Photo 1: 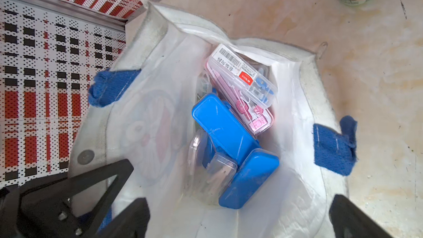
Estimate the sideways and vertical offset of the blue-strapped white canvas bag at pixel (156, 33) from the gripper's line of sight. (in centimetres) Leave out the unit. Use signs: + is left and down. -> (+8.2, -6.1)
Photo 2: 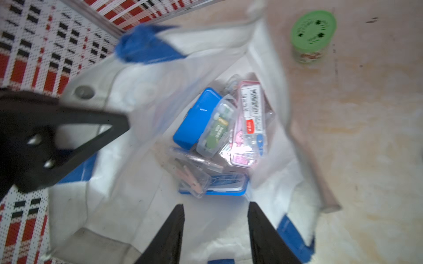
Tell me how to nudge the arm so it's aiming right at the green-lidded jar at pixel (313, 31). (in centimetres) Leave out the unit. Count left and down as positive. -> (-17.6, -11.6)
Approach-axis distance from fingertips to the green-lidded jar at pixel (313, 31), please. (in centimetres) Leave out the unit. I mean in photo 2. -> 24.4
